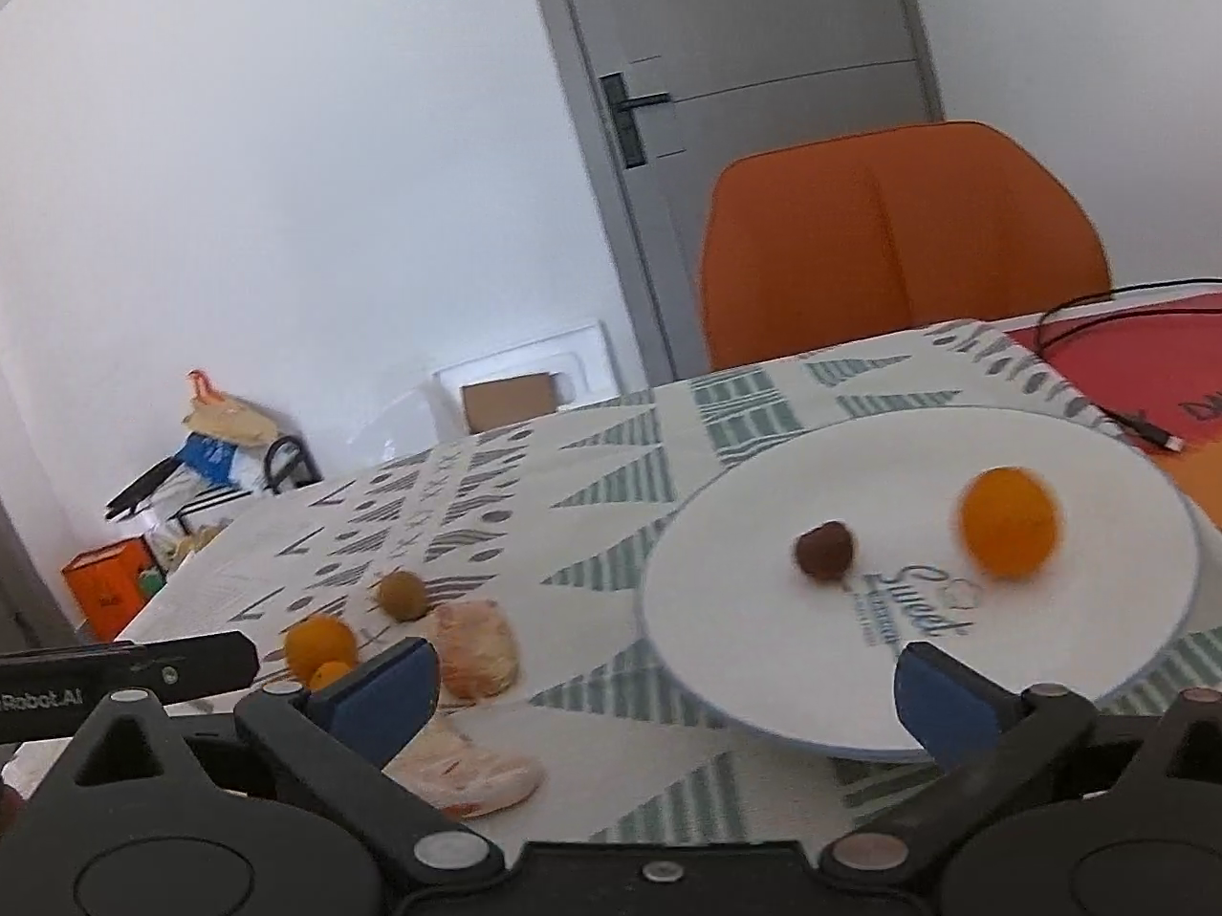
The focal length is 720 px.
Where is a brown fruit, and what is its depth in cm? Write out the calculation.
Location: (825, 553)
Opposite edges: (799, 568), (854, 541)
Apparent size = √((854 - 799)² + (568 - 541)²) = 61 px
Physical size ≈ 2.5 cm
Depth = focal length × physical size / apparent size = 720 × 2.5 / 61 = 29.5 cm
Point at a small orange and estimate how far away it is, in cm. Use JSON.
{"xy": [1006, 518], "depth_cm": 23.8}
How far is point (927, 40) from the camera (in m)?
1.417
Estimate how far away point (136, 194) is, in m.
1.541
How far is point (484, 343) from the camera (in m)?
1.774
